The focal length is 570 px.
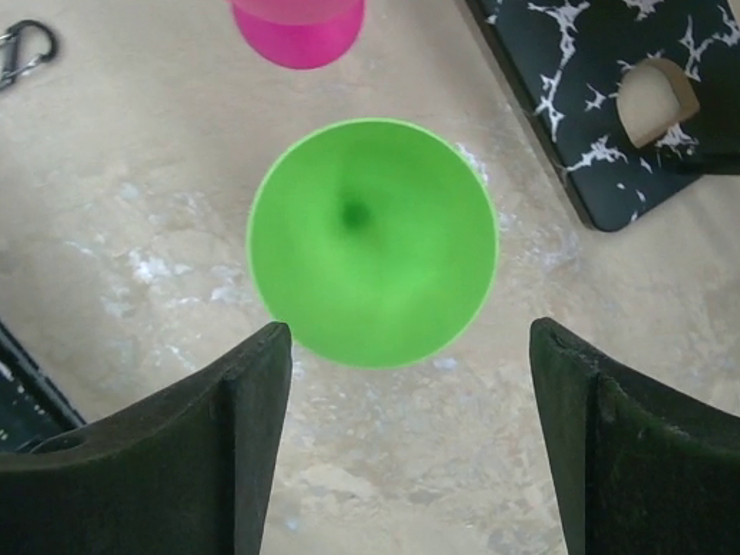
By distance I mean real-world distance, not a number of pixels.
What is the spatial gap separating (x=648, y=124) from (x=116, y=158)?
1.050ft

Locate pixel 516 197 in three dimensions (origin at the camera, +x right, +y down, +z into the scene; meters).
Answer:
(0.094, -0.051, 0.354)

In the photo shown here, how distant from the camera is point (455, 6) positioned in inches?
12.87

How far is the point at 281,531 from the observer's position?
0.39 meters

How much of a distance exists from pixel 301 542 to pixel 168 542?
13.66 inches

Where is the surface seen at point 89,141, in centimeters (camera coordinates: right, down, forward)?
(-15.8, -7.7, 32.6)

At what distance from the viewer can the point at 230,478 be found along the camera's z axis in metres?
0.10

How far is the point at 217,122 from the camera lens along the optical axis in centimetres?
33.0

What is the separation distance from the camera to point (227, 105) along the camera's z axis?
1.077 feet

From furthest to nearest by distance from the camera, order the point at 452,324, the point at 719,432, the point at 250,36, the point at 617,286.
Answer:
the point at 617,286 > the point at 250,36 > the point at 452,324 > the point at 719,432

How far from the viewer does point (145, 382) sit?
14.09 inches

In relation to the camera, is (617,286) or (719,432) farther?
(617,286)

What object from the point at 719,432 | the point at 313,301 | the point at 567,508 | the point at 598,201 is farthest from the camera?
the point at 598,201

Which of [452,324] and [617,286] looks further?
[617,286]

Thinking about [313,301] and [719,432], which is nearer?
[719,432]

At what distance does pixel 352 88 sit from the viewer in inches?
13.08

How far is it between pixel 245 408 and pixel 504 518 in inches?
13.77

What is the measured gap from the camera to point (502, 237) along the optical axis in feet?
1.18

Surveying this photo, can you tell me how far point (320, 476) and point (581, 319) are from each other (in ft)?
0.68

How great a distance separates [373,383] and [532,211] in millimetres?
153

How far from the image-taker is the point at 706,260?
375 mm

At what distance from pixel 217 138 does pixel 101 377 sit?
16.2 centimetres

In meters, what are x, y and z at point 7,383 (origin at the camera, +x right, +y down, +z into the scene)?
(-0.213, 0.062, 0.346)
